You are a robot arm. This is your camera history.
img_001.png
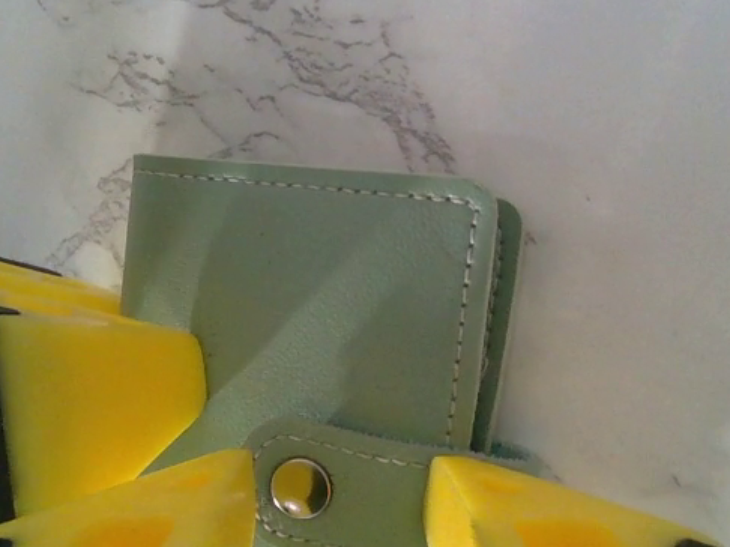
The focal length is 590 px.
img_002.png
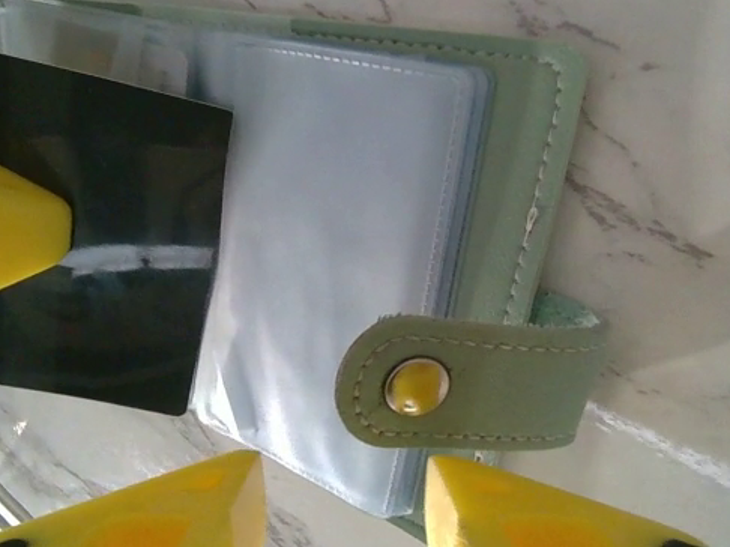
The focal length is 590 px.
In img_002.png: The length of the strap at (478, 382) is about 4 cm.
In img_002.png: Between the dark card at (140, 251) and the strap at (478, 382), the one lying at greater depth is the dark card.
